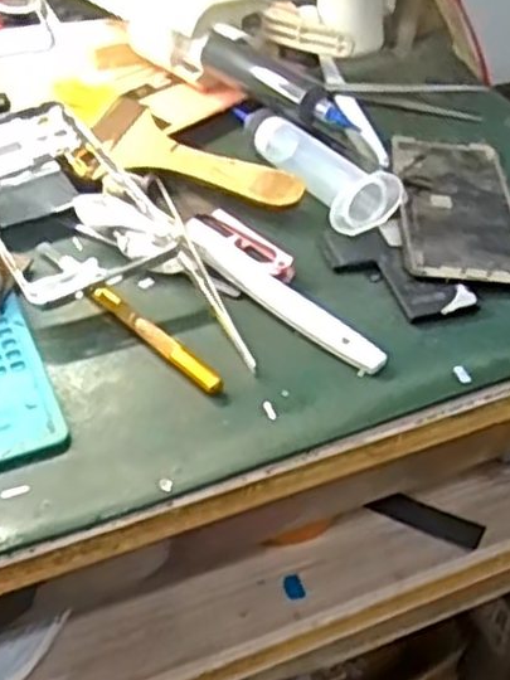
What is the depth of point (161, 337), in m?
0.401
